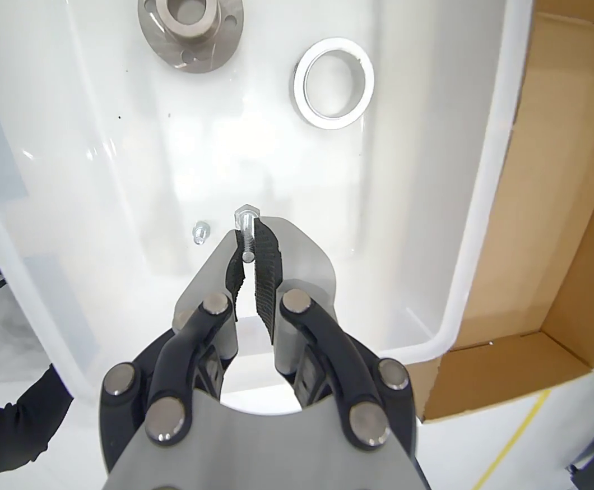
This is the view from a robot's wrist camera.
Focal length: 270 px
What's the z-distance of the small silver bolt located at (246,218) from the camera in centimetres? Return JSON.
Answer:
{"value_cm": 12.7}
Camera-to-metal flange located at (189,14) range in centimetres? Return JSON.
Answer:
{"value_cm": 12.1}
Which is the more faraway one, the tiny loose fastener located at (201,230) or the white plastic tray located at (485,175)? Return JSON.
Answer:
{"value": "tiny loose fastener"}
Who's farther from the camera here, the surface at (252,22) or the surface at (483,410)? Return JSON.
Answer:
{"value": "surface at (483,410)"}
